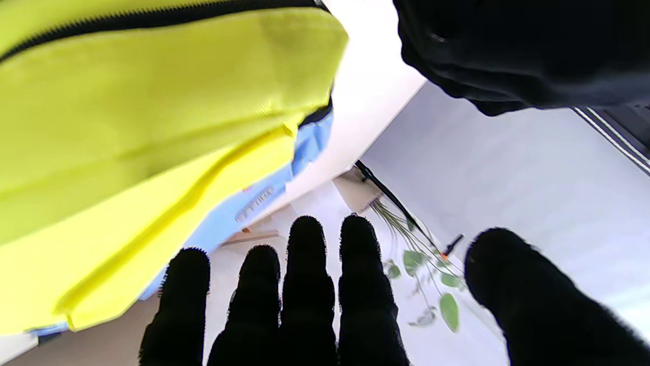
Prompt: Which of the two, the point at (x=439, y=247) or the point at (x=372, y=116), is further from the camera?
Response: point at (x=439, y=247)

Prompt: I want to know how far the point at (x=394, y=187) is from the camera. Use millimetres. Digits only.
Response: 1063

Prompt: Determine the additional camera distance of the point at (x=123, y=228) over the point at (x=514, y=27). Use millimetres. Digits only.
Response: 92

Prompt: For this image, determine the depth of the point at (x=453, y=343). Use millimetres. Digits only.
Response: 769

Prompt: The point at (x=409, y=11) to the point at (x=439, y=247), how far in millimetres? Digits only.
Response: 954

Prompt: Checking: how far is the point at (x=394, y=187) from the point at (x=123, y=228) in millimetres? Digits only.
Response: 961

